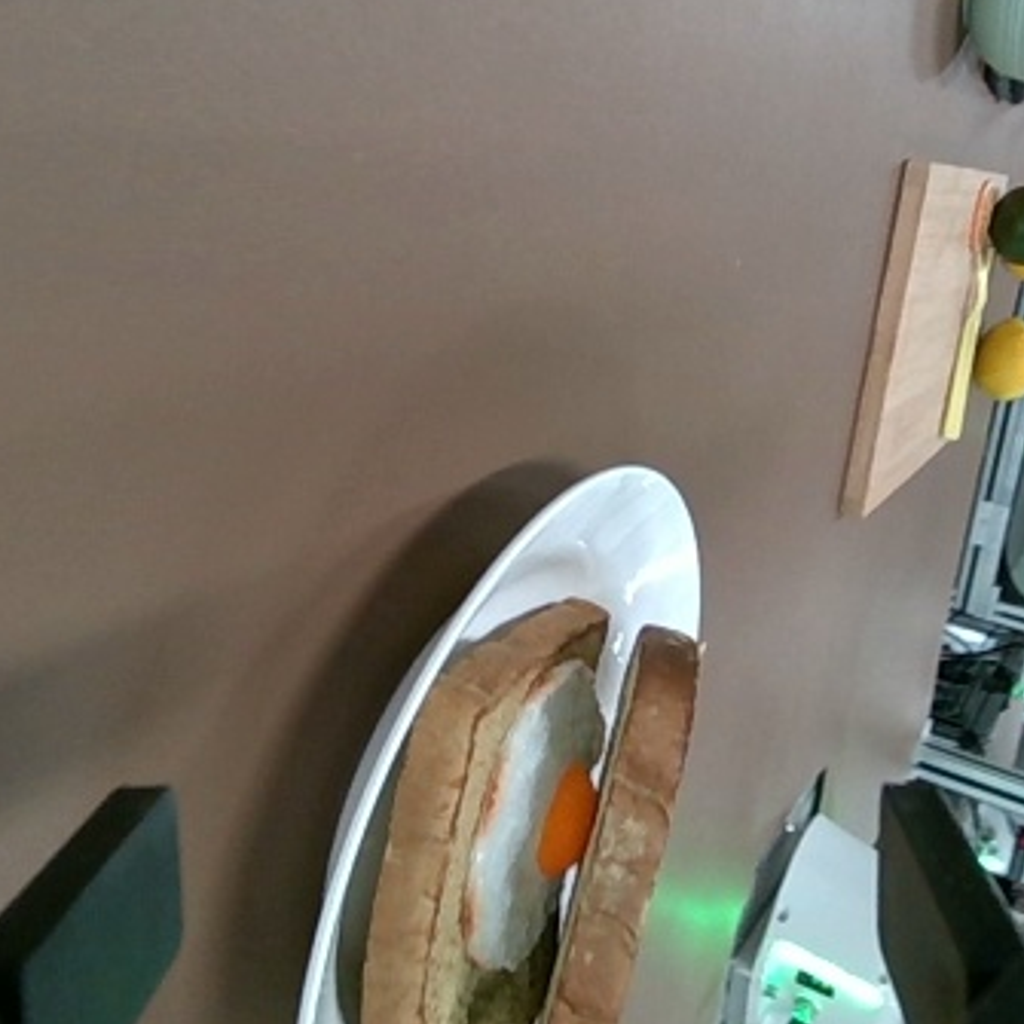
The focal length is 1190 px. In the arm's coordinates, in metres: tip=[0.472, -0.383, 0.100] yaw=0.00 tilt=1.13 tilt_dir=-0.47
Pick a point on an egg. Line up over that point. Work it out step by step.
Egg: pixel (539, 808)
Spot straight below the gripper: (18, 586)
Gap right in the image ≈ 0.101 m
Gap up in the image ≈ -0.143 m
Image right, in the arm's axes = (cos(yaw), sin(yaw)) = (cos(0.00), sin(0.00)) = (1.000, 0.000)
Image up, in the arm's axes = (-sin(yaw), cos(yaw)) = (0.000, 1.000)
Move = gap right × image right + gap up × image up = 0.101 × (1.000, 0.000) + (-0.143) × (0.000, 1.000) = (0.101, -0.143) m
New position = tip + move = (0.472, -0.383) + (0.101, -0.143) = (0.573, -0.526) m
Distance to move = √(0.101² + (-0.143)²) = 0.175 m
Already lined up (within 0.02 m)? 0.175 ≥ 0.02, so no
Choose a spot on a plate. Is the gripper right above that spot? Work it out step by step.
Plate: pixel (612, 545)
Spot straight below the gripper: (18, 586)
Gap right in the image ≈ 0.179 m
Gap up in the image ≈ -0.109 m, ignoring height (the point only appears above the landing spot because of the viewpoint)
Image right, in the arm's axes = (cos(yaw), sin(yaw)) = (cos(0.00), sin(0.00)) = (1.000, 0.000)
Image up, in the arm's axes = (-sin(yaw), cos(yaw)) = (0.000, 1.000)
Move = gap right × image right + gap up × image up = 0.179 × (1.000, 0.000) + (-0.109) × (0.000, 1.000) = (0.179, -0.109) m
New position = tip + move = (0.472, -0.383) + (0.179, -0.109) = (0.651, -0.492) m
Distance to move = √(0.179² + (-0.109)²) = 0.210 m
Lined up (within 0.02 m)? 0.210 ≥ 0.02, so no
